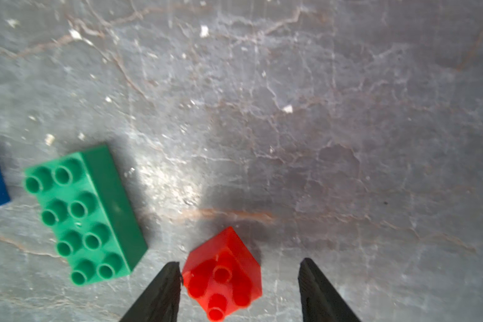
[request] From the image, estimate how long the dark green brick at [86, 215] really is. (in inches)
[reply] 2.4 inches, roughly.
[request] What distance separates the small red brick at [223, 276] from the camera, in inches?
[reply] Estimated at 4.0 inches.
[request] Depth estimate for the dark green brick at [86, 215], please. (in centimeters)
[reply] 9.8 centimeters.
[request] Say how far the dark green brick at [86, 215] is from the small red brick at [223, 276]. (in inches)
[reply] 2.8 inches or so.
